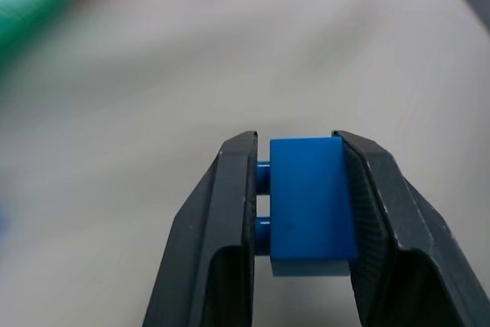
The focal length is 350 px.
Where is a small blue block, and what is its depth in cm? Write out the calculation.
Pixel: (313, 232)
Endpoints: (309, 138), (314, 274)
Size in pixels = sqrt((314 - 309)^2 + (274 - 138)^2) = 136 px
True size: about 3.2 cm
Distance = focal length * true size / size in pixels = 350 * 3.2 / 136 = 8.2 cm
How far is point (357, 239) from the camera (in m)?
0.07
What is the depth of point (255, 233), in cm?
7.8
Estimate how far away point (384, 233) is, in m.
0.06
